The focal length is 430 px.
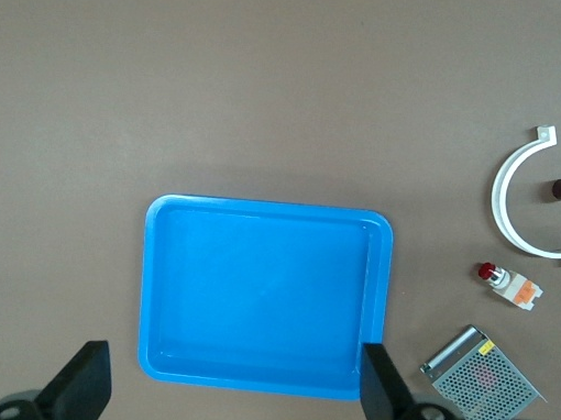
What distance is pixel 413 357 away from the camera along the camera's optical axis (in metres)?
0.612

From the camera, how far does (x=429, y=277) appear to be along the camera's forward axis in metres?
0.604

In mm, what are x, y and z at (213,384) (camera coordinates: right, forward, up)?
(-93, 590, -243)

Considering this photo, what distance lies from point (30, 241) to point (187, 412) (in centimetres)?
33.5

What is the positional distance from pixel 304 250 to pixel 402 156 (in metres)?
0.186

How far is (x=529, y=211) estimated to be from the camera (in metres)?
0.600

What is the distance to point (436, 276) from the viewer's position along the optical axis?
604 millimetres

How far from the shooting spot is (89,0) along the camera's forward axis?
56.6 centimetres

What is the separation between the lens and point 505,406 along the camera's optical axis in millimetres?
591

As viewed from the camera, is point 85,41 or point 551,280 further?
point 551,280

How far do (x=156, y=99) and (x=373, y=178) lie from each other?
318mm

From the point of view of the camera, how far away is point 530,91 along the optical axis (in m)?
0.586

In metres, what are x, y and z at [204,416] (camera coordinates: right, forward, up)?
(-0.111, 0.613, -0.299)

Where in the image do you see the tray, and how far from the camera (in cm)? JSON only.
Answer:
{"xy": [259, 288], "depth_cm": 60.0}

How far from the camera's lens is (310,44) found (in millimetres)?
576

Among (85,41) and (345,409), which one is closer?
(85,41)

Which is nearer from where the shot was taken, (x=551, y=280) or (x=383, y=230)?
(x=383, y=230)

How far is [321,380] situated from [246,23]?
503mm
